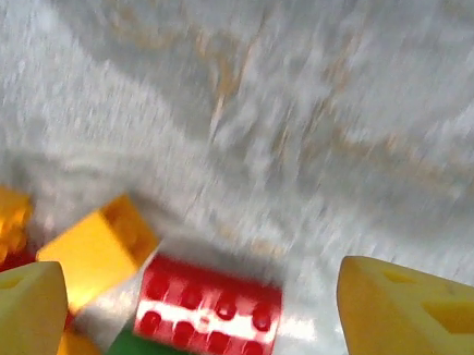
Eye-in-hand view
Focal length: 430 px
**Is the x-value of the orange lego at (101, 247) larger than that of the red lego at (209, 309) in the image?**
no

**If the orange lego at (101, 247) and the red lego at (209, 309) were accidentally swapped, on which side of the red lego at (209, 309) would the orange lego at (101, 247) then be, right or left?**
right

